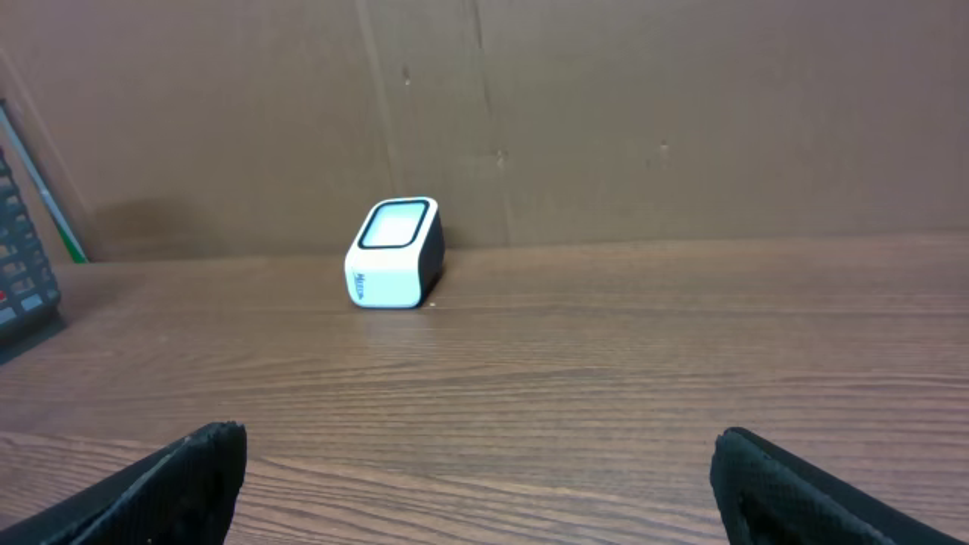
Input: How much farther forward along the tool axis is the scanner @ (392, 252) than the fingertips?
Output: About 417 mm.
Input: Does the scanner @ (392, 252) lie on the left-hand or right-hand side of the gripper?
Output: Left.
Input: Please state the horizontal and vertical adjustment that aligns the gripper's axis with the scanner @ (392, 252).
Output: 97 mm left / 130 mm down.
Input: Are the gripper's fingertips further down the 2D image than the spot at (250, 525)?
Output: No.
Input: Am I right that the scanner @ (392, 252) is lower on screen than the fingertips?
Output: No.
